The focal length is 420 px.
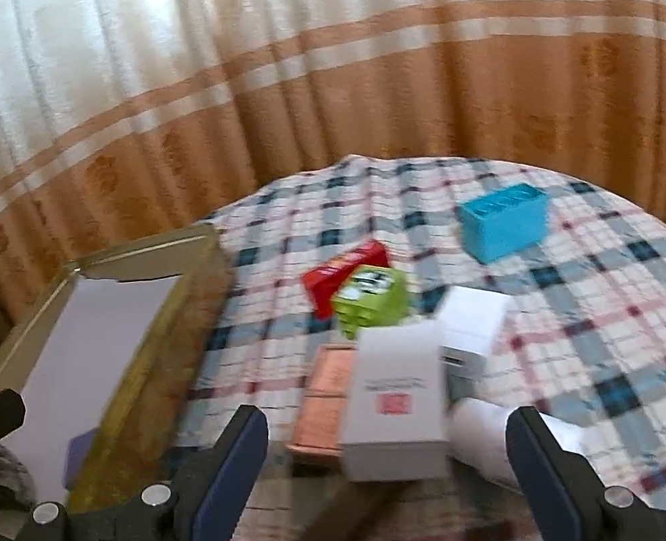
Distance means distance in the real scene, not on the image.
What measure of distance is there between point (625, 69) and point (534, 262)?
0.574 m

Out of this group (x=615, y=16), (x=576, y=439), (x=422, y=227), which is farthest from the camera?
(x=615, y=16)

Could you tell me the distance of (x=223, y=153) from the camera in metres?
0.676

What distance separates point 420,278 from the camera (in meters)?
0.293

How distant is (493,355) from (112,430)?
0.681 feet

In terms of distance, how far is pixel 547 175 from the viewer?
0.359m

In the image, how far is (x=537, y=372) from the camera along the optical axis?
0.198 metres

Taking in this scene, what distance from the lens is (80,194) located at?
0.688m

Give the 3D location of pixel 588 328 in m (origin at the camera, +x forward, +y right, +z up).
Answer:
(0.207, 0.149, -0.032)

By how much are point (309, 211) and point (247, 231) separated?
6.8cm

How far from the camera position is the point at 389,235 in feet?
1.149

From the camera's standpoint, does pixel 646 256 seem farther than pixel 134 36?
No

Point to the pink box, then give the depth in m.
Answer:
[323,405], 0.204 m

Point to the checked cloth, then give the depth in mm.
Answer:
[616,311], 207 mm

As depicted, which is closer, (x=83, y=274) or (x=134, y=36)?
(x=83, y=274)

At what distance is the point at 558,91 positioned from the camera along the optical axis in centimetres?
59.7

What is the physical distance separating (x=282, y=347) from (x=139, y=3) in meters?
0.633

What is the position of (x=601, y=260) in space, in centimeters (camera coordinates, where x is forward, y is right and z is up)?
(24.6, 18.7, 1.0)

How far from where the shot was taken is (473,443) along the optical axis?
15.1 cm
